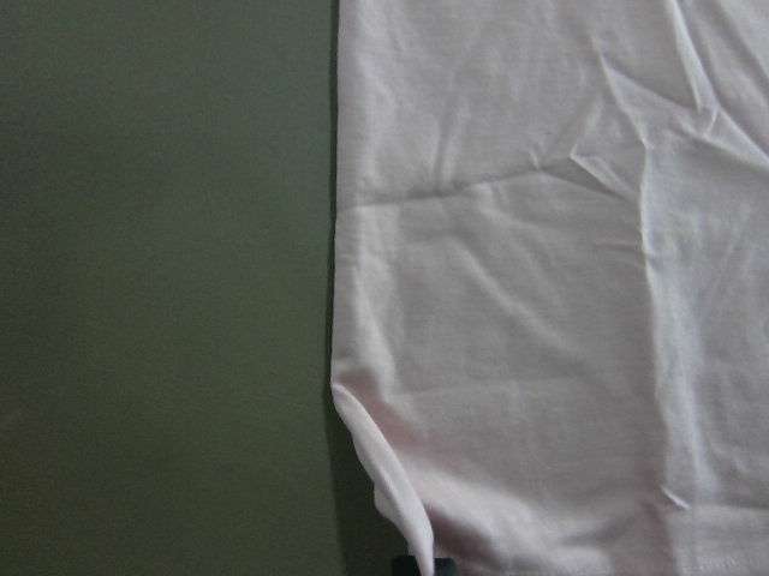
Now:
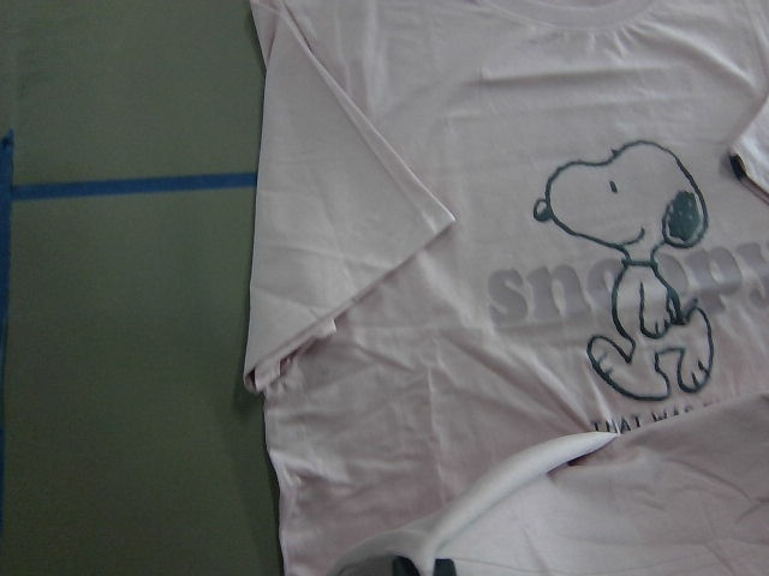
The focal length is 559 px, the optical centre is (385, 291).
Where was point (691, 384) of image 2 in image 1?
out of view
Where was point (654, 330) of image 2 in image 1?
out of view
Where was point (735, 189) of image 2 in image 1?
out of view
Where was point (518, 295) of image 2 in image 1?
out of view
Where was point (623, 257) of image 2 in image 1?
out of view
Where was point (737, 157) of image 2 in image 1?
out of view
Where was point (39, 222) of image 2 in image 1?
out of view
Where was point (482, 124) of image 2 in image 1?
out of view
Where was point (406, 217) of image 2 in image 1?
out of view
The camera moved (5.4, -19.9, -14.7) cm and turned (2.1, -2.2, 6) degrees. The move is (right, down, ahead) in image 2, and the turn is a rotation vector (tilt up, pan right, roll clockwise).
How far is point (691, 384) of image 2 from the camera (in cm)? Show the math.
Same point in image 1: out of view, so can't triangulate
Depth ≈ 36.2 cm
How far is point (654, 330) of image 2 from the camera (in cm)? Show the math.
Same point in image 1: out of view, so can't triangulate
Depth ≈ 36.7 cm
